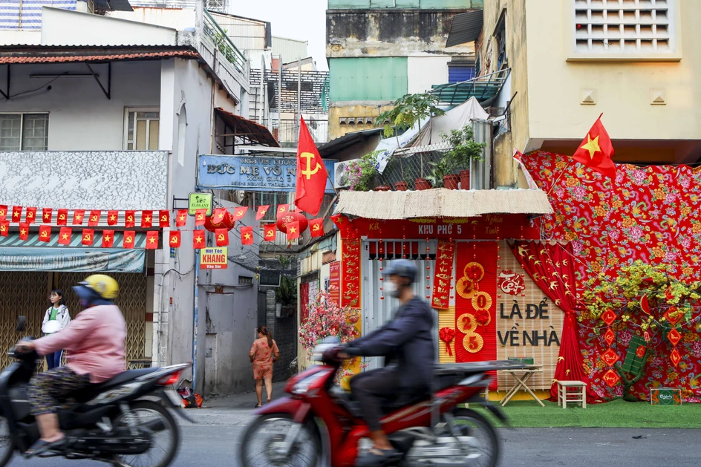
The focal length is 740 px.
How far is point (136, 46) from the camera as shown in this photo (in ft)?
46.7

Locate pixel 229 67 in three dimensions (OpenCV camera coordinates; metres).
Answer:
(-3.09, -4.23, 18.81)

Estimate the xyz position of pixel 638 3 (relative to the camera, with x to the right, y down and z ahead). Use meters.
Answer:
(4.54, -3.62, 11.62)

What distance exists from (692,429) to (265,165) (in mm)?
9575

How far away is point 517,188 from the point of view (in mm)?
12206

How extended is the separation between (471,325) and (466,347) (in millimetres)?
335

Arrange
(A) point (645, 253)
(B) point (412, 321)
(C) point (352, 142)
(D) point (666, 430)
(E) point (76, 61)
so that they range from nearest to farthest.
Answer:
(B) point (412, 321) < (D) point (666, 430) < (A) point (645, 253) < (E) point (76, 61) < (C) point (352, 142)

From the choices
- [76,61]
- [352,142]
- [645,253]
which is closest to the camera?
[645,253]

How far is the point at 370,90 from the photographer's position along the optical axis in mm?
21255

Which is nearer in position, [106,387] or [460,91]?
[106,387]

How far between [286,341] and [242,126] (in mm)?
7135

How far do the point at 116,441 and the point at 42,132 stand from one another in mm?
11932

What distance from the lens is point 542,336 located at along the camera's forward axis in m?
11.3

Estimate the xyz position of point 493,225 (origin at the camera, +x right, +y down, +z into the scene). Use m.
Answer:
(2.19, -0.13, 11.32)

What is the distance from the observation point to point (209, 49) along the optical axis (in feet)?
54.4

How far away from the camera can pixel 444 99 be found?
15.0m

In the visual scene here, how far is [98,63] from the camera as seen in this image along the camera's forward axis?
14753 millimetres

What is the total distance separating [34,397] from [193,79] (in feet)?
36.6

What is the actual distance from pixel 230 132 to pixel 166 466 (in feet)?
48.9

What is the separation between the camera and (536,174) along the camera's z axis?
37.8 feet

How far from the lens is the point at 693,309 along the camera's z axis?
11.0 meters

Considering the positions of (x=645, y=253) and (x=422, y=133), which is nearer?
(x=645, y=253)

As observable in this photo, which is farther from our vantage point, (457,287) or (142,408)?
(457,287)
